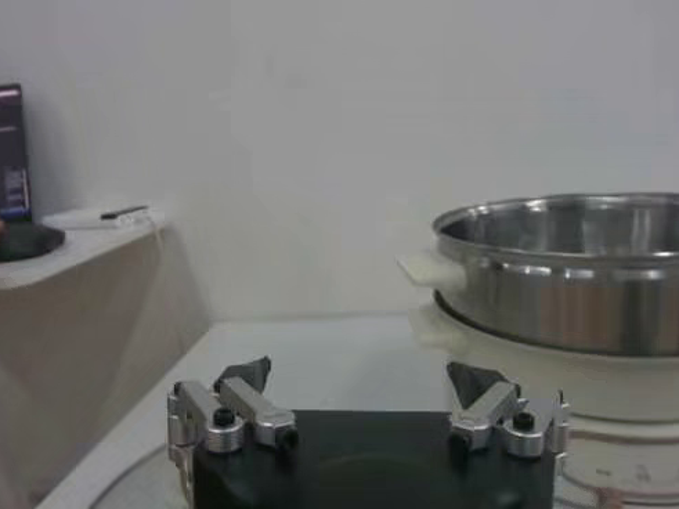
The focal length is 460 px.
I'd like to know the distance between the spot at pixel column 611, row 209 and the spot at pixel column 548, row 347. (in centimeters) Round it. roughly 24 centimeters
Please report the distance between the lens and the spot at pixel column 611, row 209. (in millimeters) roughly 501 millimeters
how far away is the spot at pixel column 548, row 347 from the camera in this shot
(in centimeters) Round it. roughly 35 centimeters
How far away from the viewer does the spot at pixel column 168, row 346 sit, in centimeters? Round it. roughly 89 centimeters
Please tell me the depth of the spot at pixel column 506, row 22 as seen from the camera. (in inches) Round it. roughly 27 inches
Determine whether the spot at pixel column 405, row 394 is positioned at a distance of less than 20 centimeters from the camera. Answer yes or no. no
